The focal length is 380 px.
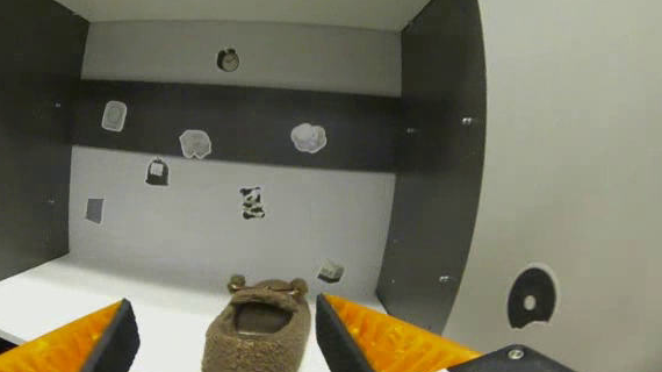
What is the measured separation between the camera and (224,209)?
0.527 metres

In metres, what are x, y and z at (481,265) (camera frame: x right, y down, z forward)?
(0.117, 0.070, 0.261)

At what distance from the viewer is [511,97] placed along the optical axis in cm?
23.3

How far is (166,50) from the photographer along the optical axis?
480 millimetres

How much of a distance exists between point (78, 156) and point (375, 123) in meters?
0.463

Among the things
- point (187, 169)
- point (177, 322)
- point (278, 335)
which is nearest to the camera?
point (278, 335)

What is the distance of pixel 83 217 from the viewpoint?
49.5 cm

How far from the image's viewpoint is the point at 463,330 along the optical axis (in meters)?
0.259

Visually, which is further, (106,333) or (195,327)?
(195,327)

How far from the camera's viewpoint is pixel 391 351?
0.375 feet

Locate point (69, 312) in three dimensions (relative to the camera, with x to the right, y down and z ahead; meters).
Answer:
(-0.283, 0.185, 0.334)

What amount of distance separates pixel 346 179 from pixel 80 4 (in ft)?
1.574

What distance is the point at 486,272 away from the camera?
253mm

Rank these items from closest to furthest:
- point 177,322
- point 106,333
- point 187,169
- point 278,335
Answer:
1. point 106,333
2. point 278,335
3. point 177,322
4. point 187,169

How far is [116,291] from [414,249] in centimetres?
38.9

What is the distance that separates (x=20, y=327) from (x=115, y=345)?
0.975 feet

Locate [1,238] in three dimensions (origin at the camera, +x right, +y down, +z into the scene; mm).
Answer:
(-393, 98, 326)

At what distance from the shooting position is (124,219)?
1.662ft

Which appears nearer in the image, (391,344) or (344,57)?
(391,344)

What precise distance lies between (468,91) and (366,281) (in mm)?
371

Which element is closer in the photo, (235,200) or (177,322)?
(177,322)

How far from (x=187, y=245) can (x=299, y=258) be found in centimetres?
16.9

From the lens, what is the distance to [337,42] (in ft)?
1.690
